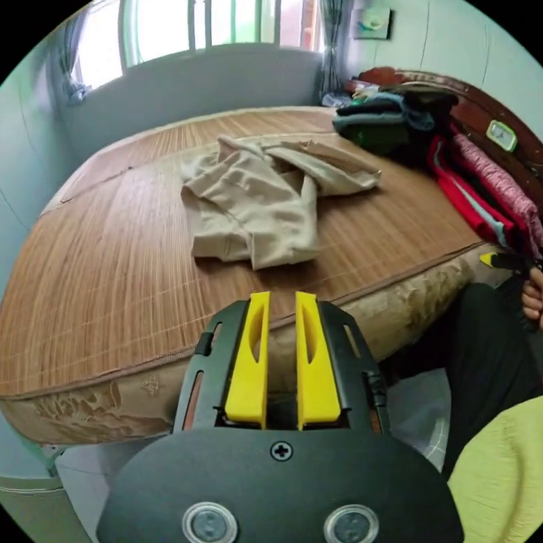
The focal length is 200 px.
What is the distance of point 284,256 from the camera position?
398 millimetres

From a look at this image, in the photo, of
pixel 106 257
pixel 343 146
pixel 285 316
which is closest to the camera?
pixel 285 316

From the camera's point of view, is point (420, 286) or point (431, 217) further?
point (431, 217)

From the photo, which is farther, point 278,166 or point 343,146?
point 343,146

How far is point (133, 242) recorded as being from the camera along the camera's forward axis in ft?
1.713

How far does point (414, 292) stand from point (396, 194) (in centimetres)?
49.4

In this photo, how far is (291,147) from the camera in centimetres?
64.4

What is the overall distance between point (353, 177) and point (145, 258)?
74.3 cm

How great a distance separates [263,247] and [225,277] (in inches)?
4.14

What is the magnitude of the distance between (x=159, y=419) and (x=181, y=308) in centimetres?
24.2

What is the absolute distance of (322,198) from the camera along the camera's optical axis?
2.033 feet

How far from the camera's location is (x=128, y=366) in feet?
0.996

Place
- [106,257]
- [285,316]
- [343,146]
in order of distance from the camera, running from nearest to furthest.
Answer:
[285,316] → [106,257] → [343,146]

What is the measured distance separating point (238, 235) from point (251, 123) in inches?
54.30

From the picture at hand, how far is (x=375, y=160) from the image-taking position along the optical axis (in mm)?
926

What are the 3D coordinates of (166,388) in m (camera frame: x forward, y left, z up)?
(0.290, 0.198, -0.206)

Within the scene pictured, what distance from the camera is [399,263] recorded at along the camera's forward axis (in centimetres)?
45.8

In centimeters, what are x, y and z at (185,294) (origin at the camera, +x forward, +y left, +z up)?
(40.1, 18.7, -4.5)

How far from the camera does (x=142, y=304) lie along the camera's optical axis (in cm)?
39.0

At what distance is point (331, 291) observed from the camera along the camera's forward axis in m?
0.399

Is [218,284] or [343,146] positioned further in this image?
[343,146]

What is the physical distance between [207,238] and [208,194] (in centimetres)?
18.6

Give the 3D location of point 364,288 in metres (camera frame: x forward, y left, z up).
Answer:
(0.406, -0.205, -0.034)
